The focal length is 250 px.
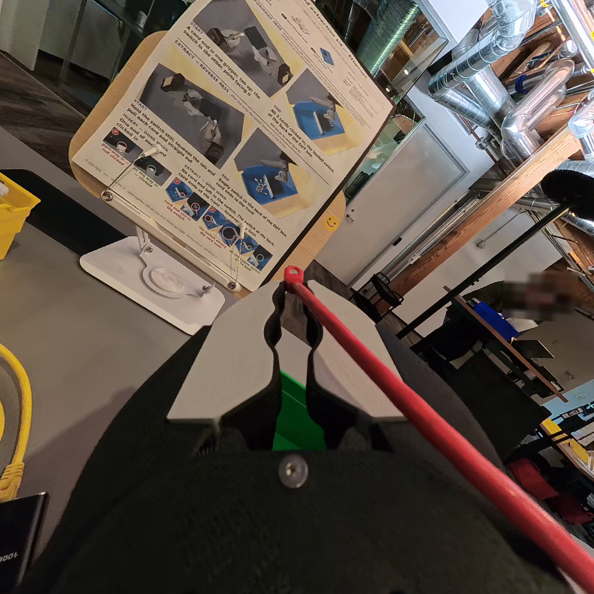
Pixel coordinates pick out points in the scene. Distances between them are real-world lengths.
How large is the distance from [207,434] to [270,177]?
36.8 cm

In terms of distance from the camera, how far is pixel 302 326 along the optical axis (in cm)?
232.8

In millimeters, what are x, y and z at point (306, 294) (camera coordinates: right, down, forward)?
(4, -1, 108)

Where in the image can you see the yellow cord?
(25,418)

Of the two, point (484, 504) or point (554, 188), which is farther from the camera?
point (554, 188)

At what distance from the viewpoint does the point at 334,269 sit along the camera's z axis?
4.361m

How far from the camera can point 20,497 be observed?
0.205m

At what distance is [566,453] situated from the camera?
2729 mm

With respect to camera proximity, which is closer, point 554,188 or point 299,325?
point 554,188

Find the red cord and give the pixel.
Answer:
(418, 414)

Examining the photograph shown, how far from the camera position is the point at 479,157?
134.55 inches

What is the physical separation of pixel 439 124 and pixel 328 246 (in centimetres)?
214.9

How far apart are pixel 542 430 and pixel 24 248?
430.3cm

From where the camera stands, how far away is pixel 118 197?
322mm

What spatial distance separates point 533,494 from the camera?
3.205 meters

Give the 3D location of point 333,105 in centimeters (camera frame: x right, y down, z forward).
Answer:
(5.6, -28.8, 37.4)

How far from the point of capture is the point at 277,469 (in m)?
0.051

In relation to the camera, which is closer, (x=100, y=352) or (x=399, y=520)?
(x=399, y=520)

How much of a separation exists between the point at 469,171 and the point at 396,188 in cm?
97.3
